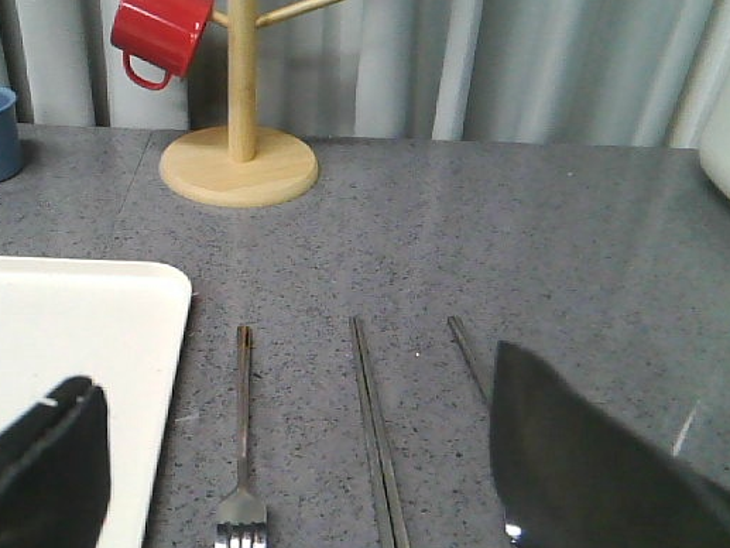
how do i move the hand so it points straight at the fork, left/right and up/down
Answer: Left by 2.7 cm and down by 18.1 cm
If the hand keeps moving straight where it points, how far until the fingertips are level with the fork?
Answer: About 15.5 cm
